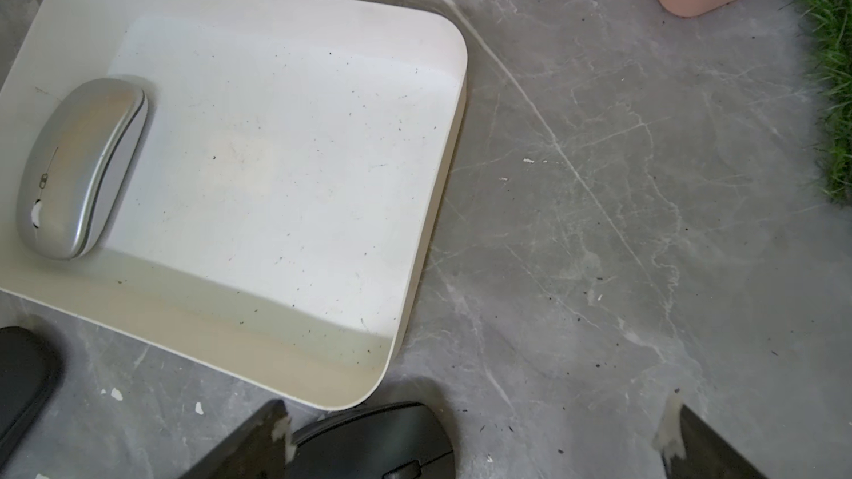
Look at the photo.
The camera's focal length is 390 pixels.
In a mirrored, selfie-style preview of this shot, which way from the black mouse at (x=370, y=474) is the silver mouse at (x=84, y=148): right or left?

right

Which way, left or right, should you tell someone standing behind the camera and facing the same way to turn so the silver mouse at (x=84, y=148) is straight ahead?

left

With image rows numbered from the top starting at zero, is the row number of the silver mouse at (x=84, y=148) larger than that of the black mouse at (x=370, y=474)?

no

